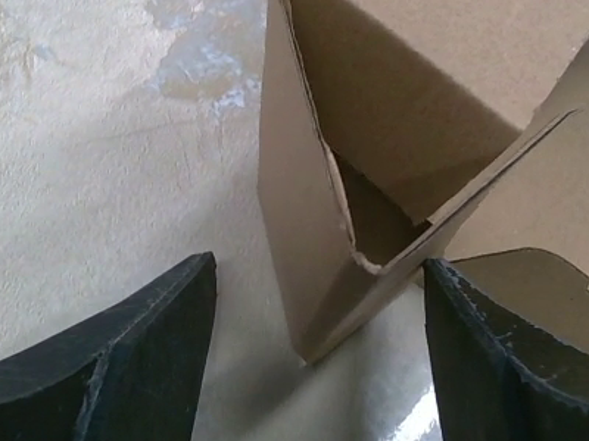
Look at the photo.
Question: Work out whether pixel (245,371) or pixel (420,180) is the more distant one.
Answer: pixel (245,371)

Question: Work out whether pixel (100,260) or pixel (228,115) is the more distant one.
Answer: pixel (228,115)

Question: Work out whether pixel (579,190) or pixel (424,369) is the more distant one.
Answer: pixel (579,190)

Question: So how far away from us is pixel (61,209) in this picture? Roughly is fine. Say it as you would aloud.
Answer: one hundred fifty-eight millimetres

